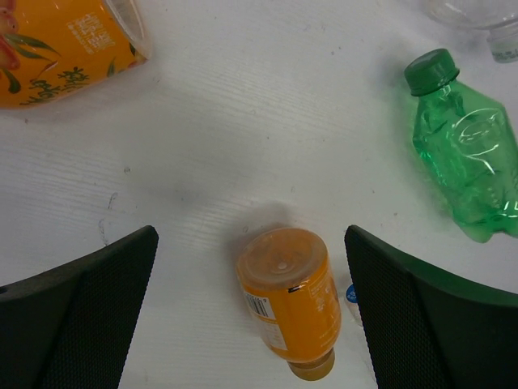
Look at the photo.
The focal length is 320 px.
If the photo were rotated 90 degrees clockwise, which would be further left: the green bottle seen at (464, 142) or the small orange bottle seen at (283, 267)?
the small orange bottle
Of the two ends of the x-interval covering the small orange bottle seen at (283, 267) and the green bottle seen at (464, 142), which, left or right, is set by the small orange bottle seen at (283, 267)?
left
Using only one horizontal arrow key, which one, right or left, walks a crosshair from the small orange bottle seen at (283, 267) onto the green bottle seen at (464, 142)?
right
